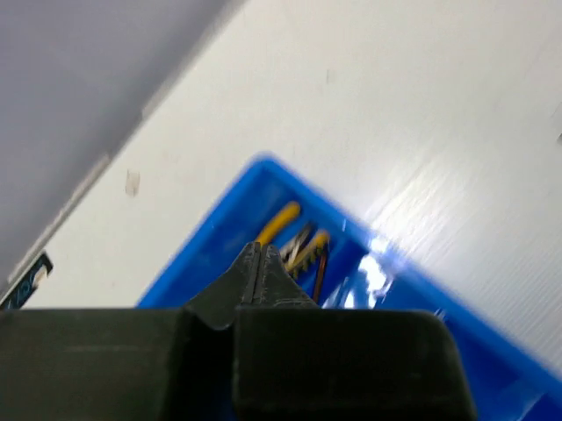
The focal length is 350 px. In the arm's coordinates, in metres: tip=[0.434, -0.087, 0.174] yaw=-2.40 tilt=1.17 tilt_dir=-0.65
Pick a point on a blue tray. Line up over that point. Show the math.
Blue tray: pixel (370, 275)
Where the gripper would land: (344, 278)
Offset right in the picture ≈ 0.021 m
Offset up in the picture ≈ 0.001 m
Picture right, in the arm's axes = (cos(yaw), sin(yaw)) = (cos(-2.40), sin(-2.40)) = (-0.737, -0.675)
Picture up, in the arm's axes = (-sin(yaw), cos(yaw)) = (0.675, -0.737)
Move = offset right × picture right + offset up × picture up = 0.021 × (-0.737, -0.675) + 0.001 × (0.675, -0.737) = (-0.015, -0.015) m
Goal = tip + move = (0.434, -0.087) + (-0.015, -0.015) = (0.419, -0.102) m
Distance to move = √((-0.015)² + (-0.015)²) = 0.021 m
Lined up to begin with (within 0.02 m)? 0.021 ≥ 0.02, so no
